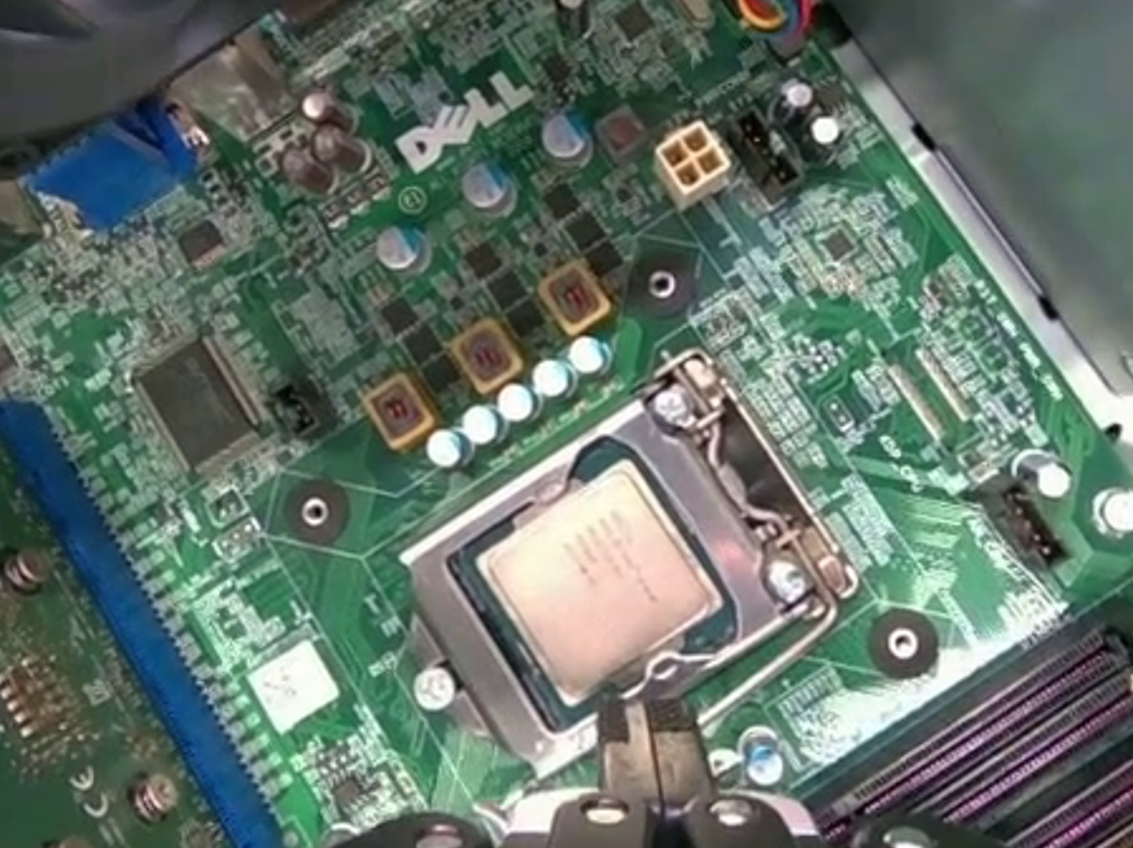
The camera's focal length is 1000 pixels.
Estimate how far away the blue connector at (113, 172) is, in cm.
18.3
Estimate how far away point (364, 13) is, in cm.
19.2
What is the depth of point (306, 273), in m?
0.19
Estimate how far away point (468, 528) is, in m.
0.18
